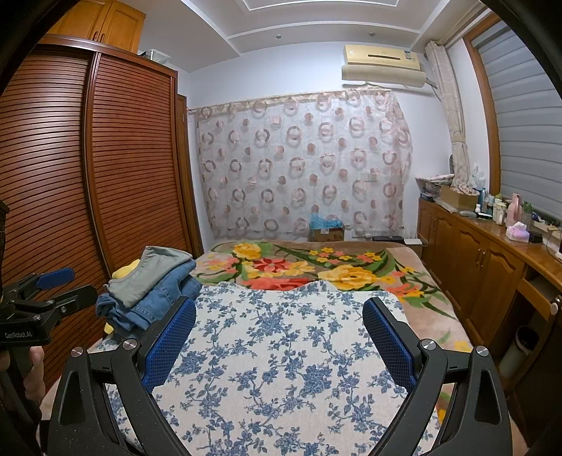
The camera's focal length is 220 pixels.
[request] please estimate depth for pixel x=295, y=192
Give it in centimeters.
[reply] Depth: 218.3 cm.
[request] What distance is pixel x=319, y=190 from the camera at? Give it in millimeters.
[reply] Roughly 2135 mm.
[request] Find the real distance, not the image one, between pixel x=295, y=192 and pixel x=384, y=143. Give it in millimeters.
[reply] It comes to 1040 mm.
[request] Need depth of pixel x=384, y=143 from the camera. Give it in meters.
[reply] Roughly 1.834 m.
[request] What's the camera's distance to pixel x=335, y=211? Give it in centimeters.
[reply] The camera is 216.2 cm from pixel x=335, y=211.
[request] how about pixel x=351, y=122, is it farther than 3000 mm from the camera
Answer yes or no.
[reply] no
